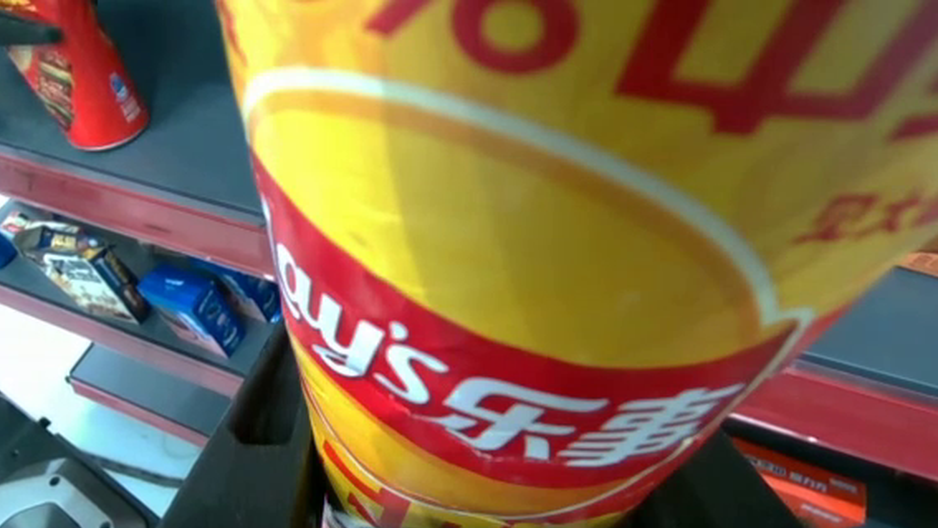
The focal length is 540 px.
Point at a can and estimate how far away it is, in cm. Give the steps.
Position in the image: (75, 73)
Edge pixels: (30, 83), (108, 39)
Apparent size = √((108 - 30)² + (83 - 39)²) = 90 px
Real size ≈ 6.2 cm
Distance from the camera = focal length × real size / apparent size = 540 × 6.2 / 90 = 37.2 cm
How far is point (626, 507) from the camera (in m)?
0.076
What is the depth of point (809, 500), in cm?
52.6
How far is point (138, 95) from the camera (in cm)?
41.2
